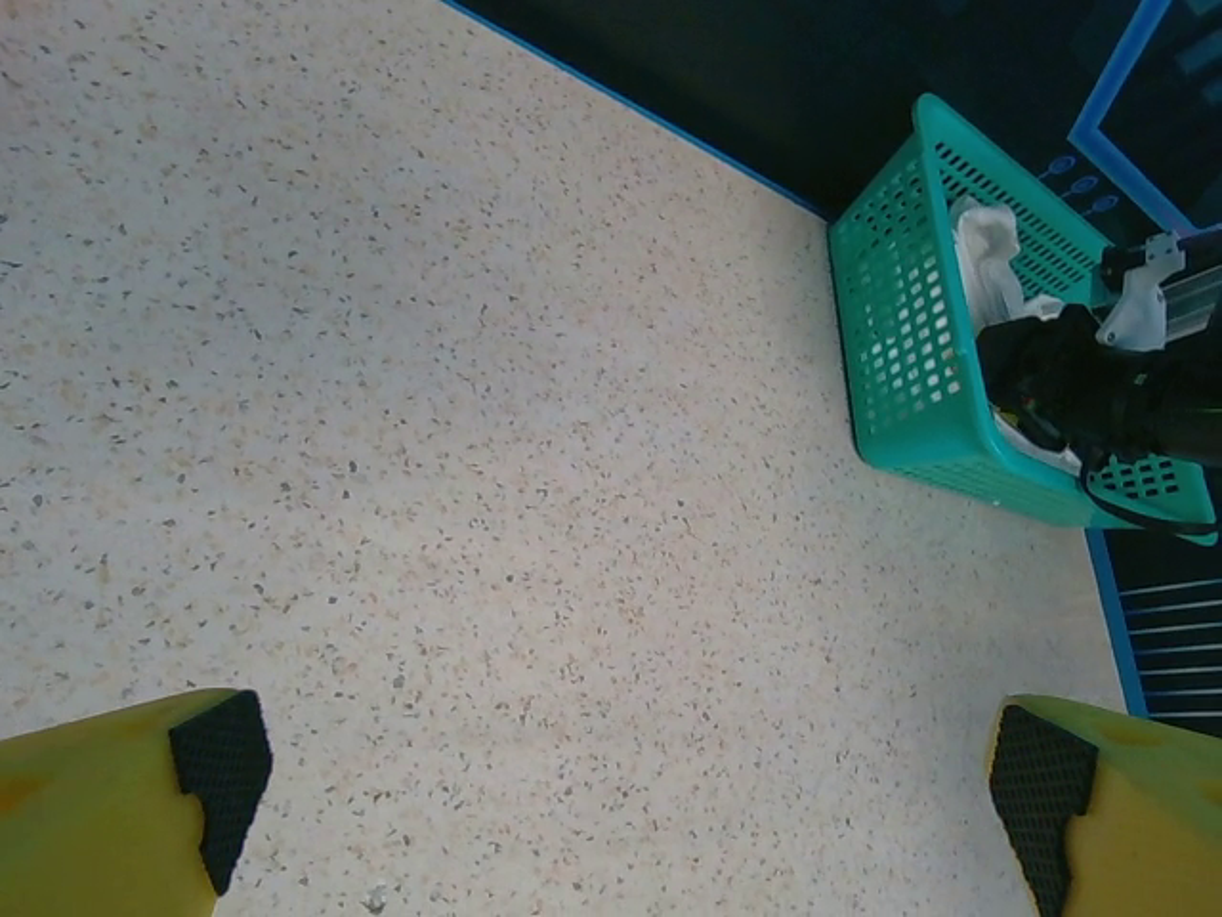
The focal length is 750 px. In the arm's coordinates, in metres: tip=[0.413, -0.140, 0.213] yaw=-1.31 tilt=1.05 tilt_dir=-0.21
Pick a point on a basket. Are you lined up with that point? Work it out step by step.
Basket: at (917, 356)
Spot straight below the gripper: (246, 755)
Error right in the image ≈ 0.319 m
Error up in the image ≈ 0.232 m
Image right, in the arm's axes = (cos(yaw), sin(yaw)) = (cos(-1.31), sin(-1.31)) = (0.258, -0.966)
Image up, in the arm's axes = (-sin(yaw), cos(yaw)) = (0.966, 0.258)
Move = error right × image right + error up × image up = 0.319 × (0.258, -0.966) + 0.232 × (0.966, 0.258) = (0.306, -0.248) m
New position = tip + move = (0.413, -0.140) + (0.306, -0.248) = (0.719, -0.388) m
Length of the move = √(0.306² + (-0.248)²) = 0.394 m
Lined up (within 0.02 m)? 0.394 ≥ 0.02, so no
